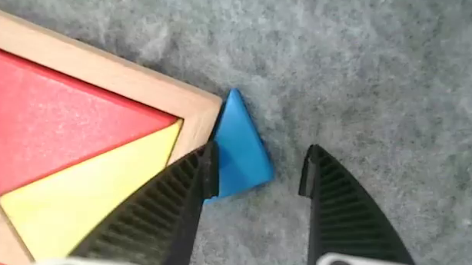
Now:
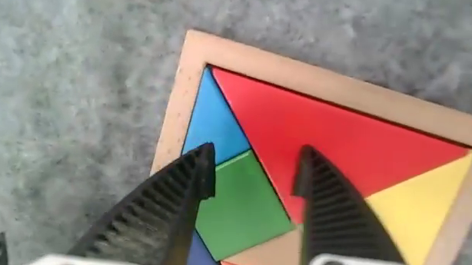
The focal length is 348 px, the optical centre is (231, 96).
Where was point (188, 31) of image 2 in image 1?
out of view
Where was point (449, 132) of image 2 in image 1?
[153, 99]
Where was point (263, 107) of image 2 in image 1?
out of view
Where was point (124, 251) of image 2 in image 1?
on the gripper
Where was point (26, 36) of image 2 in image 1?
out of view
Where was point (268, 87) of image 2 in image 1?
out of view
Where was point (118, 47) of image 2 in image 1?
out of view
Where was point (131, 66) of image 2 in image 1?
out of view
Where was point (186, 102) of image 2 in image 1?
out of view
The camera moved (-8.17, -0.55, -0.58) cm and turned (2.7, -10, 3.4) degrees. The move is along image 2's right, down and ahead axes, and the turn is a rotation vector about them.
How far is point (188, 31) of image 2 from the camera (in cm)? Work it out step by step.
Match in image 1: out of view, so can't triangulate
Estimated depth: about 13.2 cm
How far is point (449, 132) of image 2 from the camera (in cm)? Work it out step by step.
Match in image 1: (153, 99)
Lens distortion: small
Corrected for the turn = (153, 99) rotated by (-2.7, 10, -3.4) degrees = (216, 118)
Parallax in x = 216 - 449 = -233 px
Pixels from centre = 216 - 231 = -15 px
Depth = (focal length * move right - pixels from centre * move ahead) / parallax = (348 * (-8.17) - (-15) * (-0.58)) / (-233) = (-2843.16 - 8.7) / (-233) = -2851.86 / (-233) = 12.2 cm
